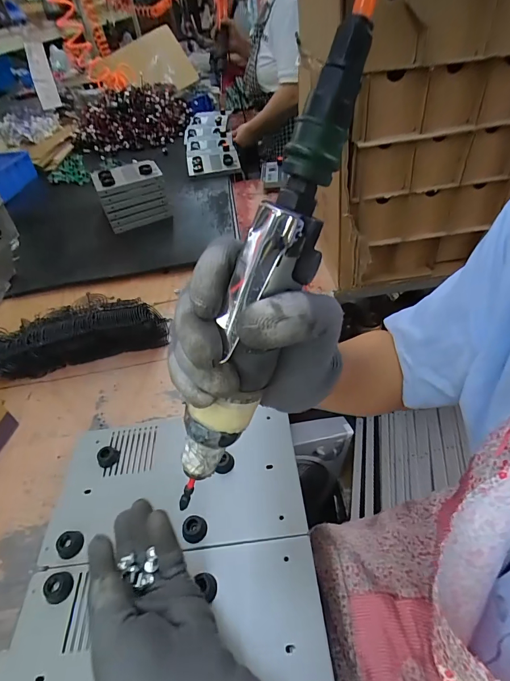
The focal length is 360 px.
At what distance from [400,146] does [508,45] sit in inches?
6.04

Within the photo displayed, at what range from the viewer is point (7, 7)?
931 millimetres

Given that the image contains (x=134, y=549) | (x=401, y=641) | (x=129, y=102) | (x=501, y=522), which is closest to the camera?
(x=501, y=522)

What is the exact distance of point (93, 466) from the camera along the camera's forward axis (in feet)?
1.39

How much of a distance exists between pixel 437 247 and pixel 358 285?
0.17 metres

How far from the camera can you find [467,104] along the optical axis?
1.571 ft

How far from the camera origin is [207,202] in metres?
0.92

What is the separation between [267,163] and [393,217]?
1.719 feet

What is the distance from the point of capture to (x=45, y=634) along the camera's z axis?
318 mm

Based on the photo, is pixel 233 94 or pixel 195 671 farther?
pixel 233 94

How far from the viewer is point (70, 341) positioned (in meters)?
0.55

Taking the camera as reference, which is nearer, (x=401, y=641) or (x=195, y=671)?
(x=195, y=671)

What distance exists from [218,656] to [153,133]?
50.41 inches

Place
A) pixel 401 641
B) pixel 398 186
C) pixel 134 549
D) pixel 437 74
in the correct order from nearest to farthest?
pixel 134 549 → pixel 401 641 → pixel 437 74 → pixel 398 186

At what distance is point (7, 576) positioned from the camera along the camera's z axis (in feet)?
1.20

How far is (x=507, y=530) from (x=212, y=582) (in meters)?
0.25

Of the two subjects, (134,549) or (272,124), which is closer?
(134,549)

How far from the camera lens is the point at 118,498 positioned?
15.67 inches

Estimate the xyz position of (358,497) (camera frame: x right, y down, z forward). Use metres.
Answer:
(0.197, 0.301, 0.688)

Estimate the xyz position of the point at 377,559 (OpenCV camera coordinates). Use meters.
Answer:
(0.139, 0.249, 0.409)

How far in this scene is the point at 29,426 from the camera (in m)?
0.50

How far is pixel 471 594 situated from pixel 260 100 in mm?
1504

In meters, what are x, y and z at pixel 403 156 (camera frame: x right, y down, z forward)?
(0.209, -0.260, 0.506)
